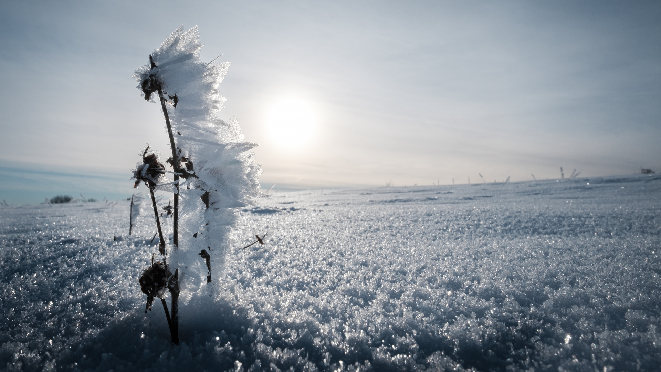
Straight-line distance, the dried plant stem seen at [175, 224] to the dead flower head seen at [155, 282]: 3 centimetres.
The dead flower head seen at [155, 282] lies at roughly 18 centimetres from the camera.
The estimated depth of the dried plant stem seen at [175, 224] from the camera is 19 centimetres.
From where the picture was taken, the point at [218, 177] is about 20 centimetres away.
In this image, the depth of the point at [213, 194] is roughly 20 centimetres.
